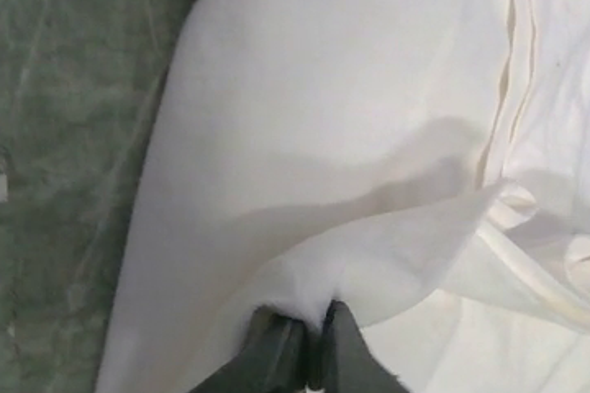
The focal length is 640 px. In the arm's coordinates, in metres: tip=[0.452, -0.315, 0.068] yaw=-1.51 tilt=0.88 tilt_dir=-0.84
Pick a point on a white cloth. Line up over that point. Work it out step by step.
White cloth: at (372, 143)
Going straight down, the gripper lands at: (217, 259)
Offset right in the picture ≈ 0.056 m
Offset up in the picture ≈ 0.026 m
Picture right, in the arm's axes = (cos(yaw), sin(yaw)) = (cos(-1.51), sin(-1.51)) = (0.061, -0.998)
Picture up, in the arm's axes = (-sin(yaw), cos(yaw)) = (0.998, 0.061)
Move = offset right × picture right + offset up × picture up = 0.056 × (0.061, -0.998) + 0.026 × (0.998, 0.061) = (0.029, -0.054) m
Target = tip + move = (0.452, -0.315) + (0.029, -0.054) = (0.481, -0.369) m
Length of the move = √(0.029² + (-0.054)²) = 0.061 m
Lined up to begin with (within 0.02 m)? 0.061 ≥ 0.02, so no
